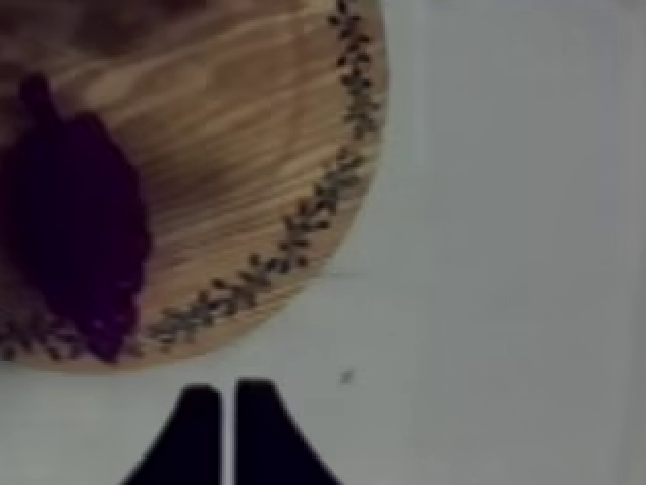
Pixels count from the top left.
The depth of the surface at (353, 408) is forty-four centimetres.
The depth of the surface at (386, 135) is forty-three centimetres.
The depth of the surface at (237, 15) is thirty-nine centimetres.
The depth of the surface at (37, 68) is thirty-five centimetres.
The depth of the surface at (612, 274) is fifty-two centimetres.
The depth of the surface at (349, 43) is forty-one centimetres.
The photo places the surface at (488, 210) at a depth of forty-seven centimetres.
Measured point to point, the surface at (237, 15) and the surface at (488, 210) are nineteen centimetres apart.
